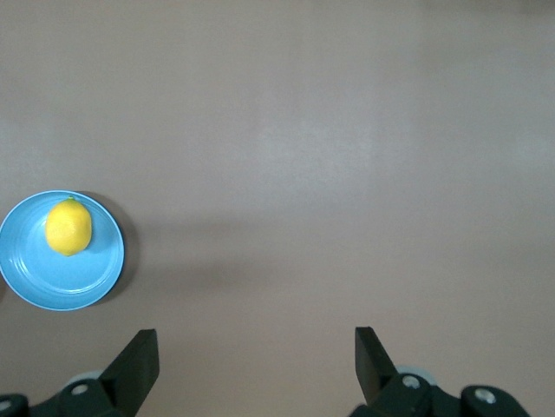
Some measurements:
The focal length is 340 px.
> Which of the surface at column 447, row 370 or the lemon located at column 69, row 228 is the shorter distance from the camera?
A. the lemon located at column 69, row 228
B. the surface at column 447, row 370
A. the lemon located at column 69, row 228
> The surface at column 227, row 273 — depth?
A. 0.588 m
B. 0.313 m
A. 0.588 m
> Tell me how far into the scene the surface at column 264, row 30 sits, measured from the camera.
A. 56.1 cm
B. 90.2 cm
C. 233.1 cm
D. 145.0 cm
A. 56.1 cm
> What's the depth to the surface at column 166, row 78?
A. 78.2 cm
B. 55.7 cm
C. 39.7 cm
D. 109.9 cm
B. 55.7 cm
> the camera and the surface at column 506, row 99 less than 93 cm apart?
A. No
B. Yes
B. Yes
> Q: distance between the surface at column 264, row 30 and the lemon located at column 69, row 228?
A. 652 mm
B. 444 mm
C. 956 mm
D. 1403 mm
B. 444 mm
